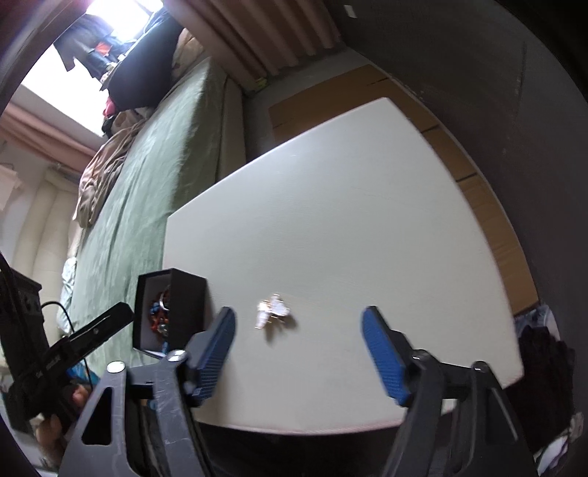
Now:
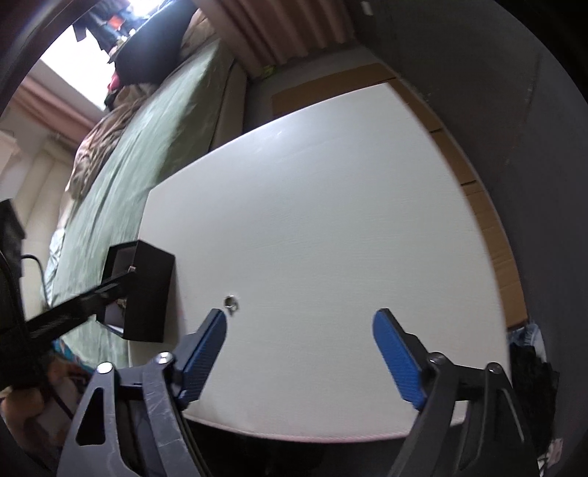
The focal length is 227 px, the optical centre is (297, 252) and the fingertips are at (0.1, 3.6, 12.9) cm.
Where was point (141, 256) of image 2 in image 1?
[176, 283]
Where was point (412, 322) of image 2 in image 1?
[418, 319]
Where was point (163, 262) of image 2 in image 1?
[196, 287]
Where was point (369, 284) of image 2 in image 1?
[382, 290]
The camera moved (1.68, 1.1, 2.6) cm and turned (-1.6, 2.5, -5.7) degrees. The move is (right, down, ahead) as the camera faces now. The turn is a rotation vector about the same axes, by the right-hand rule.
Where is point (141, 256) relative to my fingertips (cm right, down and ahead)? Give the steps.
Same point in image 1: (176, 283)
Lens distortion: too large to triangulate
Estimated depth ≈ 21.1 cm
Right of the camera ≈ -17.4 cm
Down from the camera ≈ 0.4 cm
From the fingertips = (right, down, depth) − fingertips = (-17.4, 0.4, 21.1) − (0.1, 3.6, 12.9) = (-17.5, -3.2, 8.2) cm
If I closed now, would that point be between the fingertips? no
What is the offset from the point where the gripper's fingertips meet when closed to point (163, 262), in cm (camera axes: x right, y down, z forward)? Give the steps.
Same point in image 1: (196, 287)
Lens distortion: too large to triangulate
Estimated depth ≈ 24.1 cm
Right of the camera ≈ -16.3 cm
Down from the camera ≈ 1.2 cm
From the fingertips = (right, down, depth) − fingertips = (-16.3, 1.2, 24.1) − (0.1, 3.6, 12.9) = (-16.4, -2.4, 11.2) cm
If I closed now, would that point be between the fingertips? no
